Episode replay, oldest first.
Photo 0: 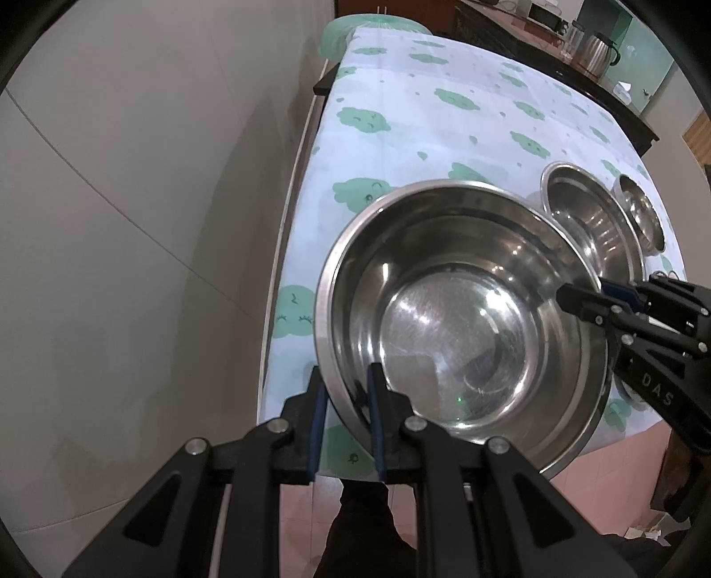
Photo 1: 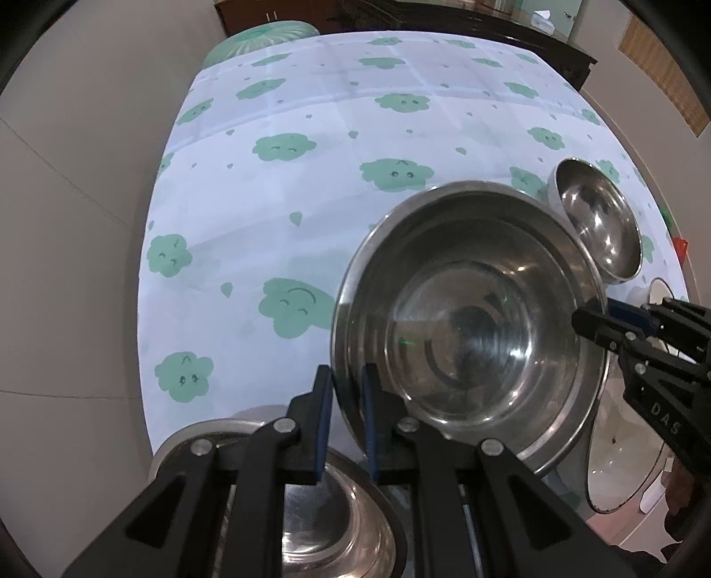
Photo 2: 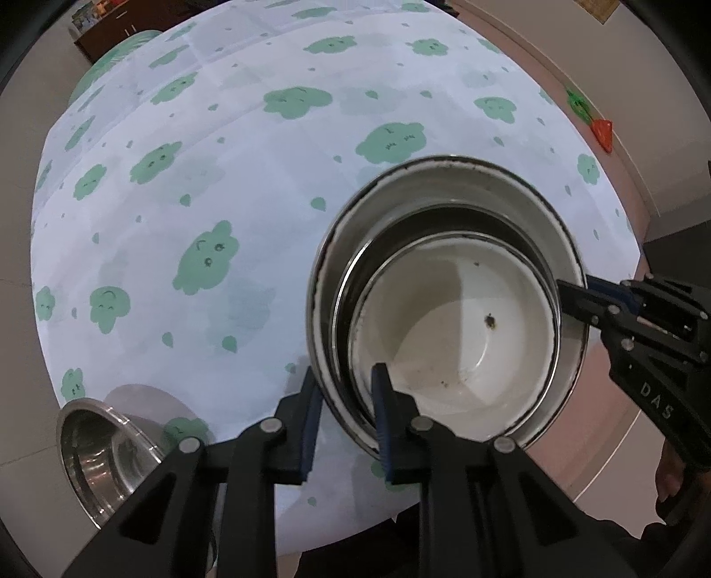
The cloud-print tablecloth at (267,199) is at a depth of 197 millimetres.
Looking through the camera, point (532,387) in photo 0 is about 148 millimetres away.
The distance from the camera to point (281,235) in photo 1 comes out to 220 millimetres.
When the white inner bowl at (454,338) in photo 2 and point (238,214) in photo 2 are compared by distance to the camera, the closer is the white inner bowl at (454,338) in photo 2.
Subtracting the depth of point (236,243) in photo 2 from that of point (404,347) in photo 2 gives -38 millimetres.
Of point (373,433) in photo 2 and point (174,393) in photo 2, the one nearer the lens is point (373,433) in photo 2.
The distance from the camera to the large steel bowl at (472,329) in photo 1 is 173 millimetres.
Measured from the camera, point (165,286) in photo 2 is 188 millimetres away.
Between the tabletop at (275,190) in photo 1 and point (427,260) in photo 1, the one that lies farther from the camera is the tabletop at (275,190) in photo 1.
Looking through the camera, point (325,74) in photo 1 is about 279 millimetres away.
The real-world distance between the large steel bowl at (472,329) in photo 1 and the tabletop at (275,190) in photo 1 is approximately 205 millimetres.
